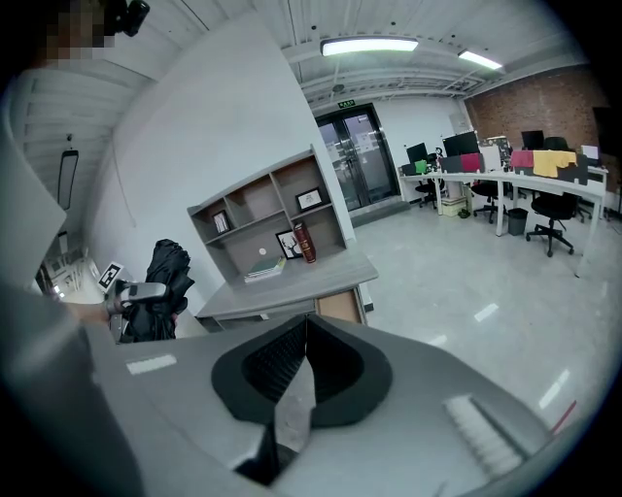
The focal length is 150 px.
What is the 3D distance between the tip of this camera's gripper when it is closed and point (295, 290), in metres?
0.588

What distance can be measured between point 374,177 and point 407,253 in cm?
238.5

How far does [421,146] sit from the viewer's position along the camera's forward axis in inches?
80.02

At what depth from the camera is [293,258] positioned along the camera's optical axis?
102.5cm

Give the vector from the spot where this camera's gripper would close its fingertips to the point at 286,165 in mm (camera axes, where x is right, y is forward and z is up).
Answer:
(-105, 611, 469)

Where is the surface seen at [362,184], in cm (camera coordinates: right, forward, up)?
(134.4, 334.7, 145.8)

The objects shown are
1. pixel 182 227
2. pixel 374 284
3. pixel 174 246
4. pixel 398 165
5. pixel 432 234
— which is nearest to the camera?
pixel 174 246

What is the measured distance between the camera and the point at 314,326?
93 millimetres

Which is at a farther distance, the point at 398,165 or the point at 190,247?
the point at 398,165

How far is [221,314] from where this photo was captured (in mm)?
709

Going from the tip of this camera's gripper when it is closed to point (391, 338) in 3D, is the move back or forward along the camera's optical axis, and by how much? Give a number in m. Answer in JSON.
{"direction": "back", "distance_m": 0.039}

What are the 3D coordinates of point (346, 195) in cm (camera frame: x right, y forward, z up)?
(97.0, 347.8, 120.5)

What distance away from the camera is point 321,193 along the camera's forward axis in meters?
0.864

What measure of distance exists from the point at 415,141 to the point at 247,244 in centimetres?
431.3

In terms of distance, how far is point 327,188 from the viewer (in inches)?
29.56

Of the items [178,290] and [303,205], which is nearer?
[178,290]

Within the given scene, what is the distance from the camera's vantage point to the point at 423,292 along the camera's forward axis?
110.5 centimetres

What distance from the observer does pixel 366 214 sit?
3.381 m

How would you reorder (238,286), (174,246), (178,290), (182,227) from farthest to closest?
(182,227) > (238,286) > (174,246) > (178,290)

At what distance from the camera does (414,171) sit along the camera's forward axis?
2427 mm

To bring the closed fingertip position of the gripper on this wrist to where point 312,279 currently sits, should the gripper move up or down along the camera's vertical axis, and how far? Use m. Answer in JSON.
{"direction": "down", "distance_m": 0.120}

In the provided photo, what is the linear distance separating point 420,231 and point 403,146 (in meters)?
2.342

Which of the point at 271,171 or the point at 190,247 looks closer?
the point at 271,171

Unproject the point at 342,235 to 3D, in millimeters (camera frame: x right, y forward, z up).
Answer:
(205, 840, 50)

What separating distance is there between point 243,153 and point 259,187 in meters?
0.250

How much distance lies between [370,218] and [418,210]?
3.684ft

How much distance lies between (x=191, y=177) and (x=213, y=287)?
0.965m
